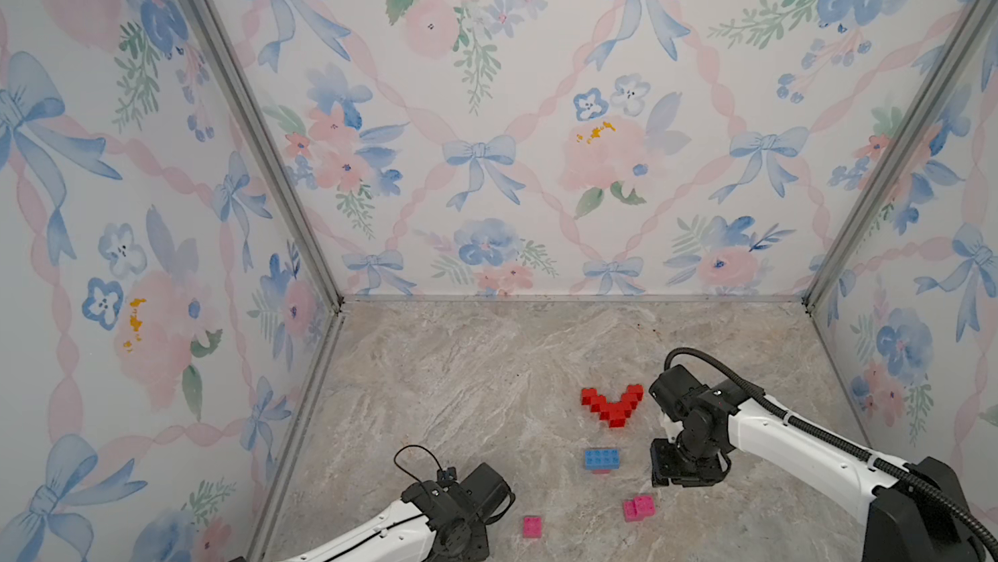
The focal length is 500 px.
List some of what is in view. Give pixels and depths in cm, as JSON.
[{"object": "red 2x4 lego brick", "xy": [609, 410], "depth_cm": 100.9}]
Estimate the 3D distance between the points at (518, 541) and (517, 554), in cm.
2.2
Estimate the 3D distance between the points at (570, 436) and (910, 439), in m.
0.638
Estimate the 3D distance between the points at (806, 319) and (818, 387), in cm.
21.4
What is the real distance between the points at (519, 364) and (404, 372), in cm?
25.3
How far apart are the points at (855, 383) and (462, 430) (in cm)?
86.7
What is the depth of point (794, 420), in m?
0.554
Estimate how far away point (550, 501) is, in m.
0.913
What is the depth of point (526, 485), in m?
0.931
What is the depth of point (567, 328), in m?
1.178
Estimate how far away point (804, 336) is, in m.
1.165
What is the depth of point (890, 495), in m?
0.455
